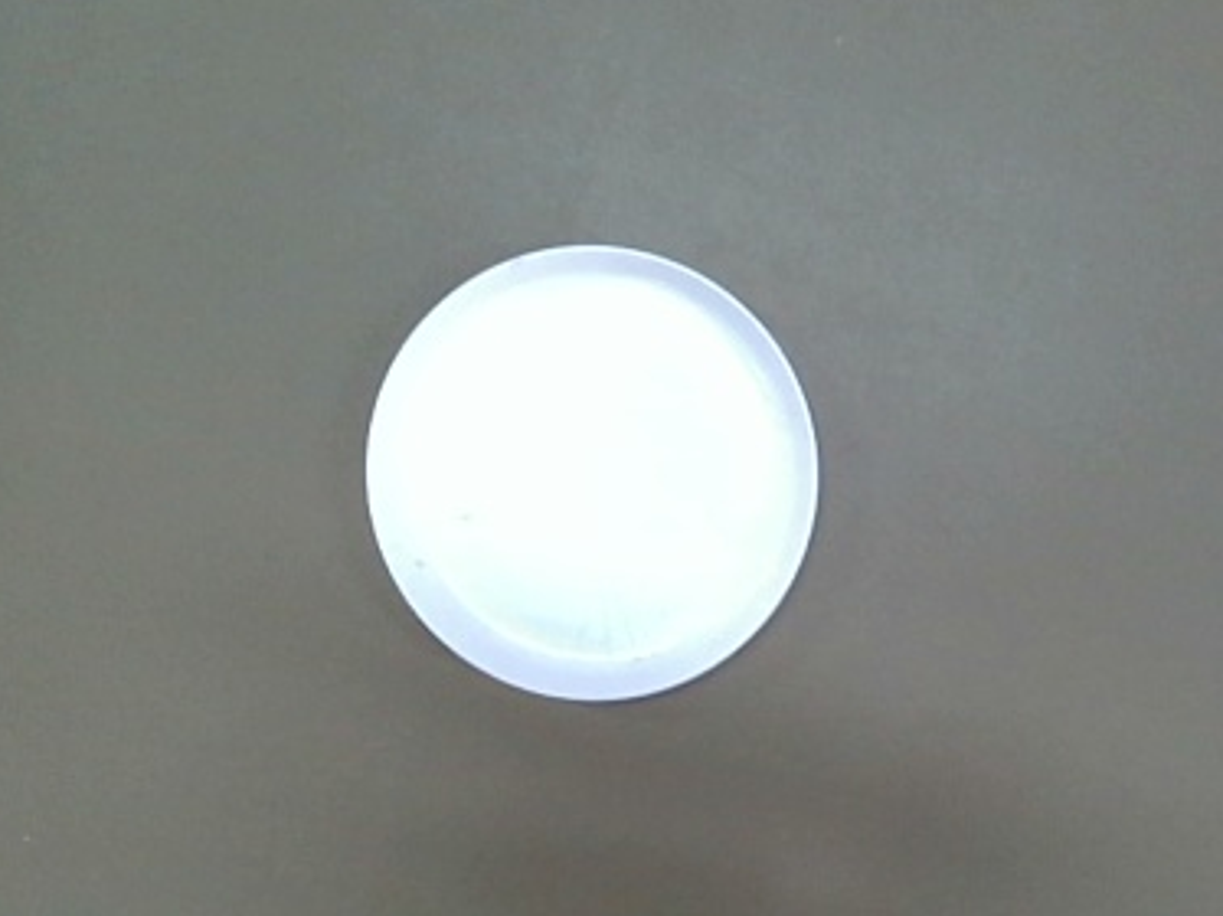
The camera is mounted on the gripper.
What would you say the width of the white plate located at (590, 433) is? Roughly is fine. Tell me briefly.
=> Something like 187 mm.
How far off is the white plate located at (590, 433) from whoever took this picture? Roughly is fine. Tell me briefly.
=> 531 mm, roughly.
